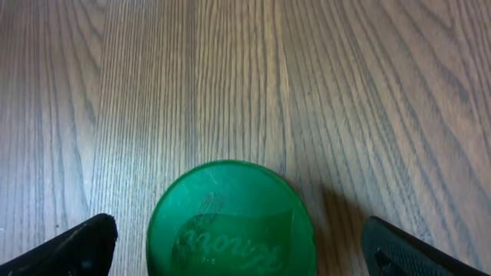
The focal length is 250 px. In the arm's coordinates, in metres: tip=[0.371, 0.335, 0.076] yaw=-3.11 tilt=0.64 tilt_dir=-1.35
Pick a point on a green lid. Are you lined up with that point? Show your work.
Green lid: pixel (231, 225)
Spot straight below the gripper: (242, 228)
Error right in the image ≈ -0.003 m
Error up in the image ≈ 0.002 m
Image right, in the arm's axes = (cos(yaw), sin(yaw)) = (cos(-3.11), sin(-3.11)) = (-1.000, -0.032)
Image up, in the arm's axes = (-sin(yaw), cos(yaw)) = (0.032, -1.000)
Move = error right * image right + error up * image up = -0.003 * (-1.000, -0.032) + 0.002 * (0.032, -1.000) = (0.003, -0.002) m
New position = tip + move = (0.371, 0.335) + (0.003, -0.002) = (0.374, 0.333) m
Distance to move = sqrt(0.003^2 + (-0.002)^2) = 0.004 m
Lined up (within 0.02 m)? 0.004 < 0.02, so yes
